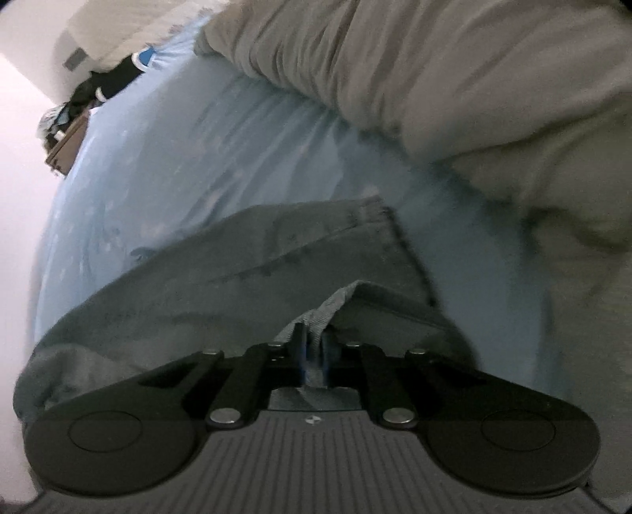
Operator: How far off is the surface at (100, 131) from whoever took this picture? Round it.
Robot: It's about 78 centimeters away.
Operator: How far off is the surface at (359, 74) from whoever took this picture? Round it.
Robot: It's about 25 centimeters away.
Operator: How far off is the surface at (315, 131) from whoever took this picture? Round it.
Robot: It's about 39 centimeters away.
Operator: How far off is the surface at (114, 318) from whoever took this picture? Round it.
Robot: It's about 37 centimeters away.
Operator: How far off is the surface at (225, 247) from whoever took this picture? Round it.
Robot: It's about 34 centimeters away.
